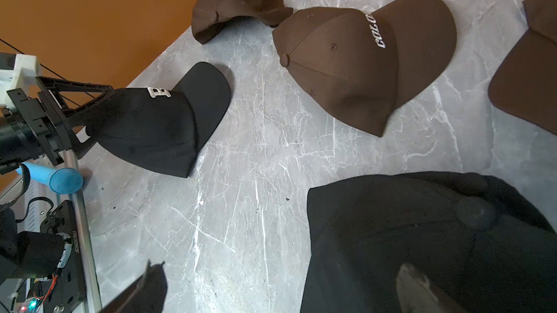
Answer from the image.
### Which side of the black cap near (154, 126) do I put my fingers on to slide it farther from the gripper, left or right, in the camera view? Format: JSON
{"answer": "right"}

### Asked to hand over the right-hand one of the two as seen in the picture, which would you give, the black cap near (154, 126) or the brown cap near (363, 60)? Format: JSON
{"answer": "the brown cap"}

